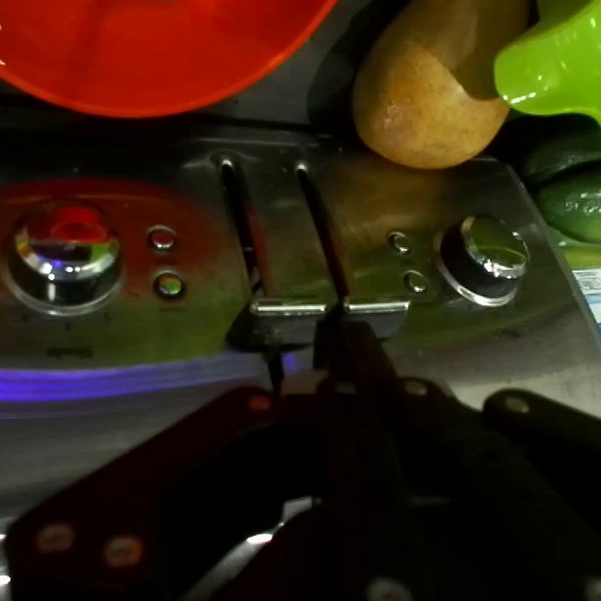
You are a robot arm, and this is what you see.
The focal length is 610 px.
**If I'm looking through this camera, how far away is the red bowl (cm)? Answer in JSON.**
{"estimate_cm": 21.4}

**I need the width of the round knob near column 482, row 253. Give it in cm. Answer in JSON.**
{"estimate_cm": 3.6}

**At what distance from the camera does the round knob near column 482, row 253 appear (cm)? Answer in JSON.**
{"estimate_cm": 23.6}

